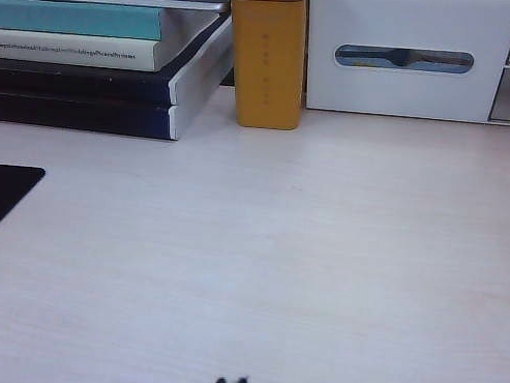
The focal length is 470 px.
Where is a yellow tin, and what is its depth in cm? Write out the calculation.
Pixel: (269, 38)
Edge pixels: (233, 36), (305, 42)
Size in pixels = √((305 − 233)² + (42 − 36)²) = 72 px
Real size ≈ 6.1 cm
Depth = focal length × real size / size in pixels = 470 × 6.1 / 72 = 39.8 cm
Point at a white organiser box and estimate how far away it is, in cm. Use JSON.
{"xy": [435, 38], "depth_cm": 40.7}
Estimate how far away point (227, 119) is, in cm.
45.3
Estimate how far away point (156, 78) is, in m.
0.409
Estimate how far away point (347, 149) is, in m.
0.409
